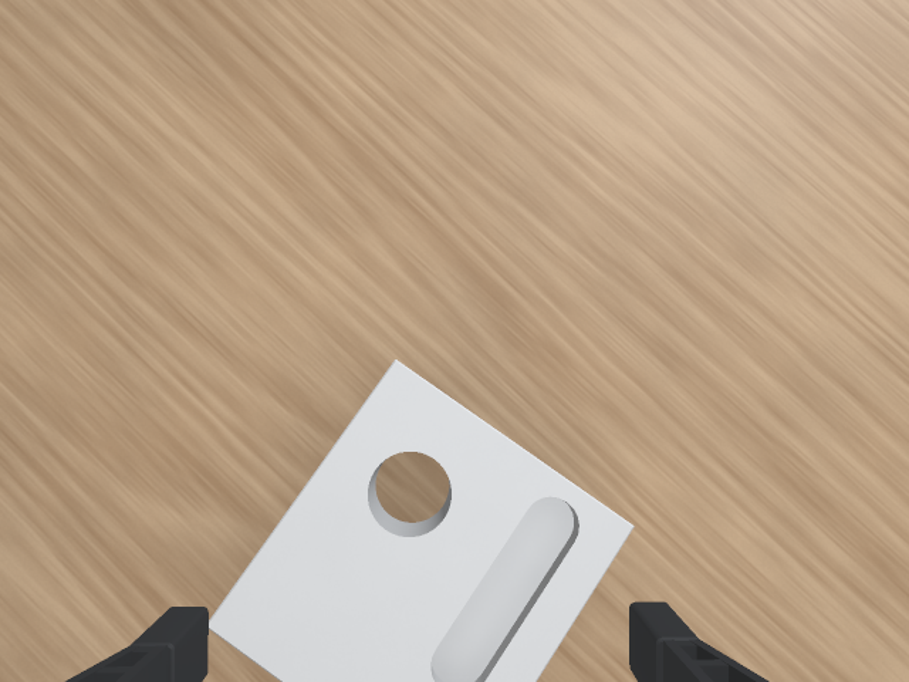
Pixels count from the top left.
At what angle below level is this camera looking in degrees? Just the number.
83
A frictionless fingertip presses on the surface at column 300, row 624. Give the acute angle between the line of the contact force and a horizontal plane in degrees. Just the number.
90
